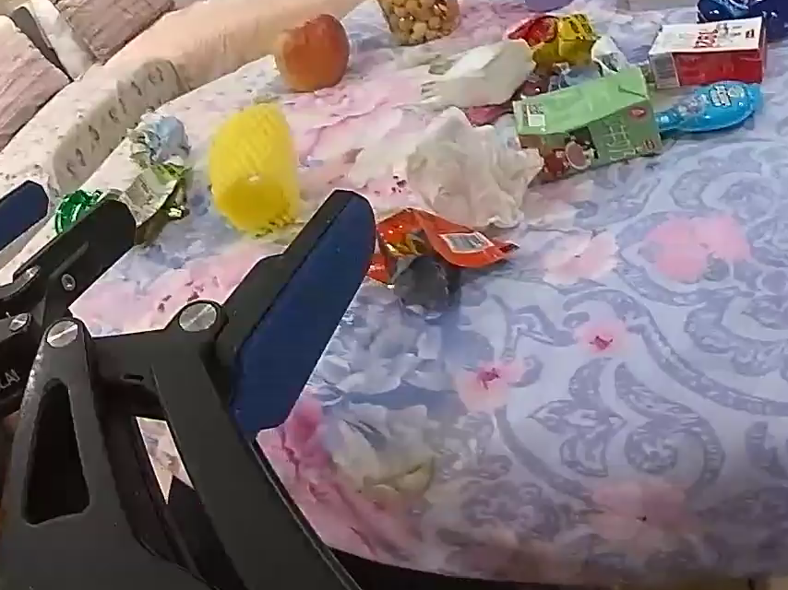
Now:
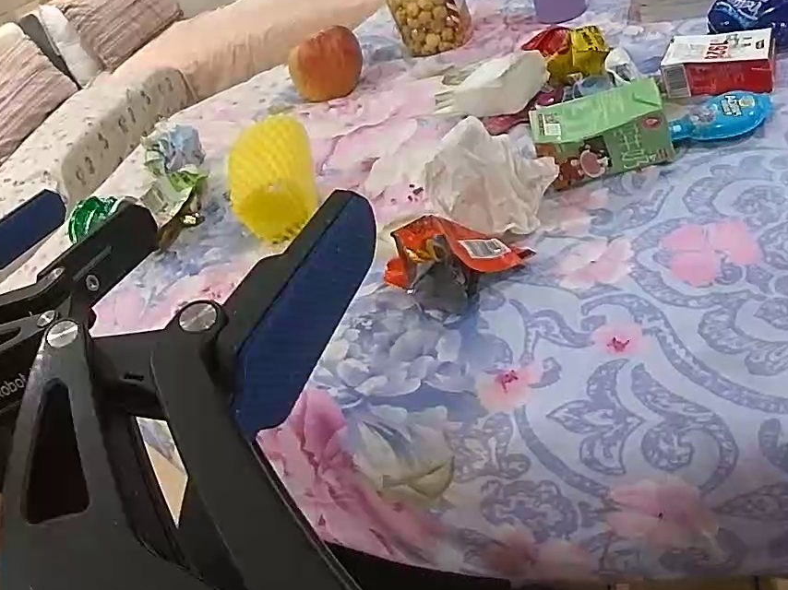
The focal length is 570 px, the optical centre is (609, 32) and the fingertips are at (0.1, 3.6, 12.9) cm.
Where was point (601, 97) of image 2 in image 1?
[586, 87]
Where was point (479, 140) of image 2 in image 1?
[461, 131]
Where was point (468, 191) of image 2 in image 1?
[450, 183]
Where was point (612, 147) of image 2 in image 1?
[597, 139]
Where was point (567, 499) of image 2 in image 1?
[549, 500]
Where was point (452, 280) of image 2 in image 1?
[433, 275]
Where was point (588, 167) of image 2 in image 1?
[573, 159]
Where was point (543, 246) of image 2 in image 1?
[526, 240]
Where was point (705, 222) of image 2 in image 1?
[692, 216]
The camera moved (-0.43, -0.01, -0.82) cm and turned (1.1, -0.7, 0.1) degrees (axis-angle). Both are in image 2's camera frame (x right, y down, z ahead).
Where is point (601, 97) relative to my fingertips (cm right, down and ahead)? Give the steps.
In image 1: (586, 87)
Lens distortion: small
With the camera's turn undone = (586, 87) rotated by (-1.1, 0.7, -0.1) degrees = (593, 98)
Parallax in x = 593 - 601 = -8 px, too small to triangulate
Estimated depth: about 36.5 cm
Right of the camera = (x - centre x) * depth / focal length = (601 - 609) * 36.5 / 570 = -0.5 cm
Down from the camera = (y - centre y) * depth / focal length = (97 - 32) * 36.5 / 570 = 4.2 cm
From the fingertips = (right, down, depth) - fingertips = (-0.5, 4.2, 36.5) - (0.1, 3.6, 12.9) = (-0.6, 0.6, 23.6) cm
If I closed now, would that point be between the fingertips? no
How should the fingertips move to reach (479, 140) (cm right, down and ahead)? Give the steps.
In image 1: (461, 131)
Lens distortion: small
With the camera's turn undone = (461, 131) rotated by (-1.1, 0.7, -0.1) degrees = (468, 142)
Parallax in x = 468 - 479 = -11 px
Pixels from centre = 468 - 609 = -141 px
Depth = (focal length * move right - pixels from centre * move ahead) / parallax = (570 * (-0.43) - (-141) * (-0.82)) / (-11) = (-245.1 - 115.62) / (-11) = -360.72 / (-11) = 32.8 cm
Right of the camera: about -7.8 cm
Down from the camera: about 6.4 cm
From the fingertips = (right, down, depth) - fingertips = (-7.8, 6.4, 32.8) - (0.1, 3.6, 12.9) = (-7.9, 2.8, 19.9) cm
If I closed now, would that point be between the fingertips? no
